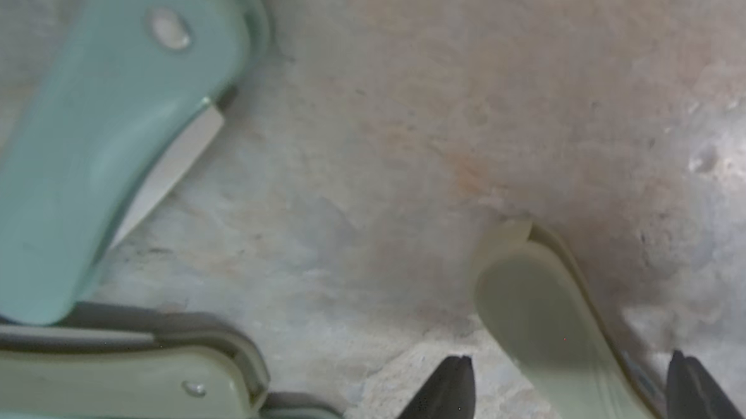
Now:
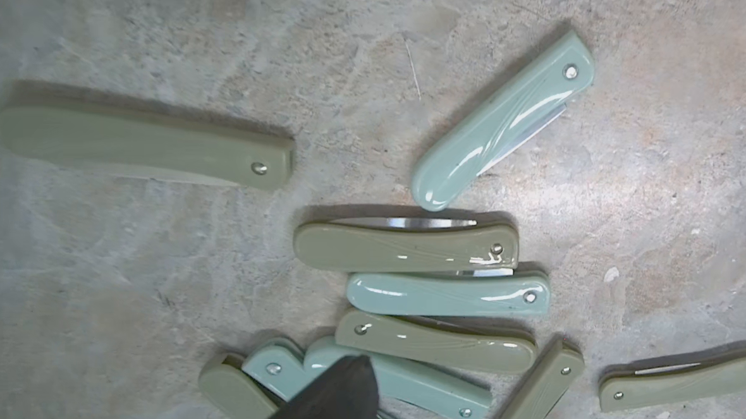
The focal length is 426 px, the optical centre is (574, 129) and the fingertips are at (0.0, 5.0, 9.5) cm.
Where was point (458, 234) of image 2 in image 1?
[120, 360]
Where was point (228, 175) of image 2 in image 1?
out of view
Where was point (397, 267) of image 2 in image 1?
[35, 408]
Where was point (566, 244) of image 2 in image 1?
[357, 371]
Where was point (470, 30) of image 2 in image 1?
out of view
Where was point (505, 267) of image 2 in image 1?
[233, 412]
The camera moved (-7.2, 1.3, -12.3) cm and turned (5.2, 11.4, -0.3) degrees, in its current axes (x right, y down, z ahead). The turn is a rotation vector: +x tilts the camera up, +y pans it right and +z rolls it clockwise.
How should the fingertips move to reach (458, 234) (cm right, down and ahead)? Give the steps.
Match in image 1: (120, 360)
Lens distortion: small
With the camera's turn undone = (120, 360) rotated by (-5.2, -11.4, 0.3) degrees = (-163, 494)
Parallax in x = -163 − 458 = -621 px
Pixels from centre = -163 − 574 = -737 px
Depth = (focal length × move right − pixels from centre × move ahead) / parallax = (426 × (-7.2) − (-737) × (-12.3)) / (-621) = (-3067.2 − 9065.1) / (-621) = -12132.3 / (-621) = 19.5 cm
Right of the camera ≈ -5.3 cm
Down from the camera ≈ 4.5 cm
From the fingertips = (right, down, depth) − fingertips = (-5.3, 4.5, 19.5) − (0.0, 5.0, 9.5) = (-5.3, -0.5, 10.0) cm
Would closing now pinch that exact spot? no
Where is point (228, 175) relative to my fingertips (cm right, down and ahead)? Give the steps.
Match in image 1: out of view, so can't triangulate
Estimated depth ≈ 17.0 cm
Right of the camera = (x − centre x) × depth / focal length = (228 − 574) × 17.0 / 426 = -13.8 cm
Down from the camera = (y − centre y) × depth / focal length = (175 − 129) × 17.0 / 426 = 1.8 cm
From the fingertips = (right, down, depth) − fingertips = (-13.8, 1.8, 17.0) − (0.0, 5.0, 9.5) = (-13.8, -3.2, 7.5) cm
Would closing now pinch that exact spot? no
